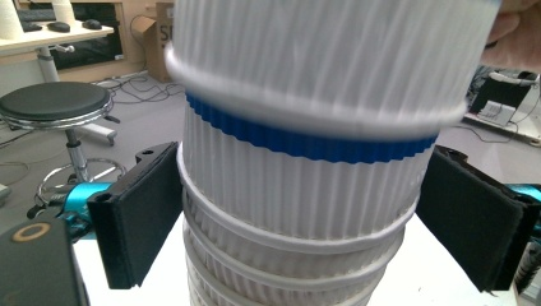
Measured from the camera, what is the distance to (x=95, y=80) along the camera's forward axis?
2.338m

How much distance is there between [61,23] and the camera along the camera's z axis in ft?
4.190

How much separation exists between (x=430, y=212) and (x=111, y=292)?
34.7cm

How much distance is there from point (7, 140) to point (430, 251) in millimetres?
2108

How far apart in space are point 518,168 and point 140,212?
2.443 m

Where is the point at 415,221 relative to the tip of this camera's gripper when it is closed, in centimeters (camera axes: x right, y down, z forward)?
(23.0, 10.6, 34.4)

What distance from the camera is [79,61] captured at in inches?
87.06

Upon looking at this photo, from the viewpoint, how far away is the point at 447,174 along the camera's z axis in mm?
82

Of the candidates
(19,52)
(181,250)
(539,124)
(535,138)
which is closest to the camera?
(181,250)

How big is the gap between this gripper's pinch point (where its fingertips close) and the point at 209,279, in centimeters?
5.4

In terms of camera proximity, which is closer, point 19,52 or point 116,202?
point 116,202

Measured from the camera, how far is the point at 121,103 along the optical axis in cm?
208.1

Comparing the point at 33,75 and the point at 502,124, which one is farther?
the point at 502,124

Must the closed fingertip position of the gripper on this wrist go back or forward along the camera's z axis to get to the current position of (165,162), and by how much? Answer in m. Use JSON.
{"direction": "back", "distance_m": 0.031}

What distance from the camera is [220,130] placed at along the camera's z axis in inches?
2.47

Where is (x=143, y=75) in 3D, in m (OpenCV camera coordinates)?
(-1.190, -0.720, 2.579)

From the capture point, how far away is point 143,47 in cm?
249.2

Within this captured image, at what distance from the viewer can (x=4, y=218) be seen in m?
1.117

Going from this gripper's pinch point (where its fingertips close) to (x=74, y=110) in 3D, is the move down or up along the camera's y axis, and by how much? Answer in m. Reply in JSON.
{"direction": "up", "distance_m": 0.146}

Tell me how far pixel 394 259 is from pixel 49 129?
1.018 meters

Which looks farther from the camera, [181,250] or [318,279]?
[181,250]

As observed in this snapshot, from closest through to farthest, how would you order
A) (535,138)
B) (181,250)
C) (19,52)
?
(181,250)
(19,52)
(535,138)

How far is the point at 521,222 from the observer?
0.206 ft

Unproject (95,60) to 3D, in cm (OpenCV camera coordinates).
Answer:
(-146.1, -76.7, 228.4)

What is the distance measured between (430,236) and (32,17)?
1.891 meters

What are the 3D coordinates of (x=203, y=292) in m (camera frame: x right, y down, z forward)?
(-0.020, 0.041, 0.080)

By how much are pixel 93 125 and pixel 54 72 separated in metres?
0.346
